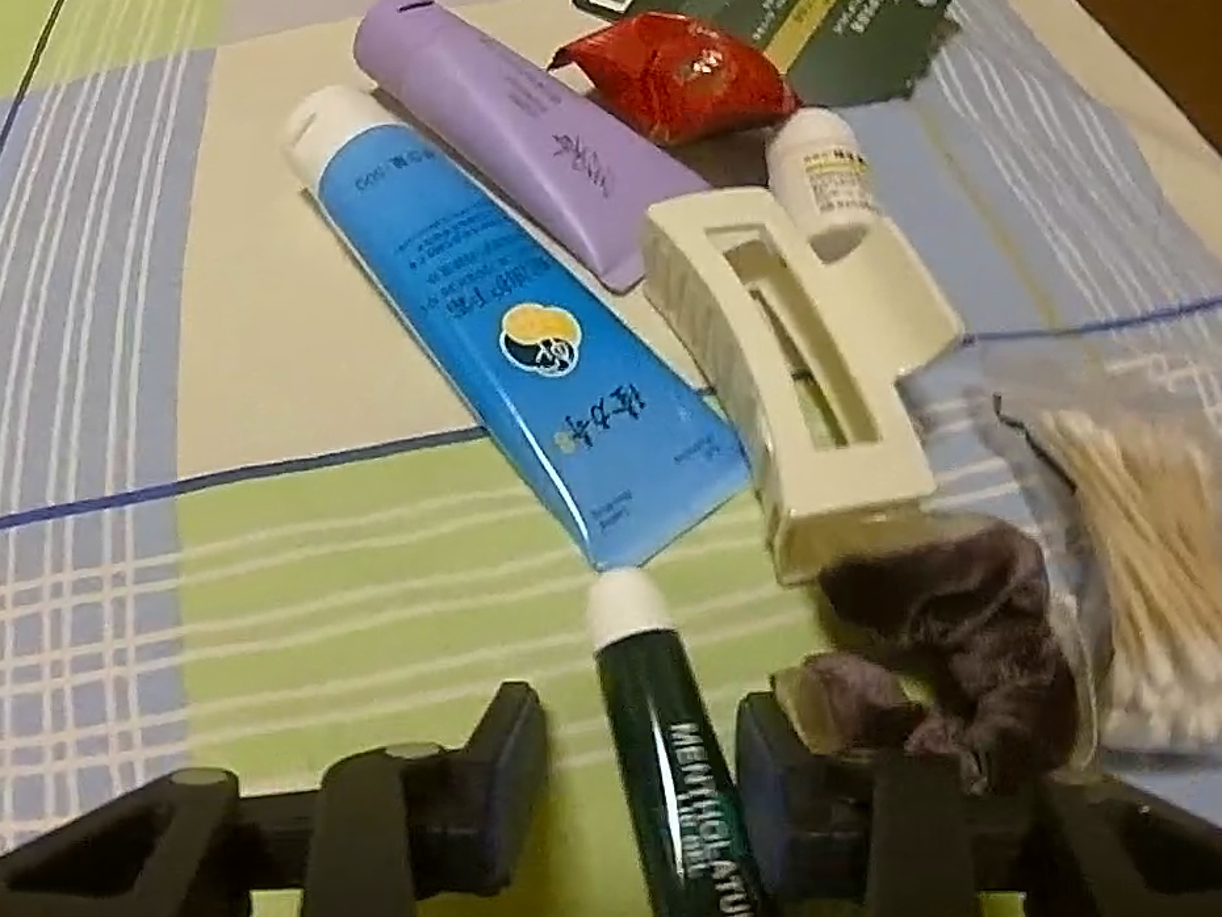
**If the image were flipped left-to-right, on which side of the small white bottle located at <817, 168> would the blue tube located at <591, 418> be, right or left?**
right

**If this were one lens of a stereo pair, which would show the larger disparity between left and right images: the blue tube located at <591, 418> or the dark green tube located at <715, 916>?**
the dark green tube

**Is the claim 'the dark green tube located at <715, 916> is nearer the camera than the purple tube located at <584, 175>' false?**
no

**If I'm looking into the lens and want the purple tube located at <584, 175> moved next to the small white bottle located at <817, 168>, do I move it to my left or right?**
left

